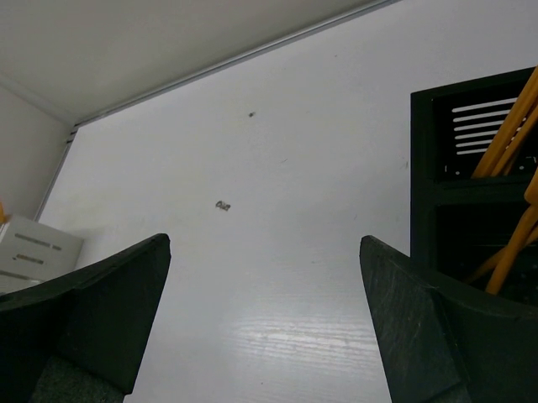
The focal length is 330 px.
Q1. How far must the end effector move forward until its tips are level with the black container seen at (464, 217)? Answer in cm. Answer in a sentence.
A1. The remaining forward travel before the fingers are even with the black container seen at (464, 217) is 5.3 centimeters.

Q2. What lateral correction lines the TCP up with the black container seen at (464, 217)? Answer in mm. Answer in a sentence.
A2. Centering the tool tip on the black container seen at (464, 217) calls for a sideways translation of 134 millimeters right.

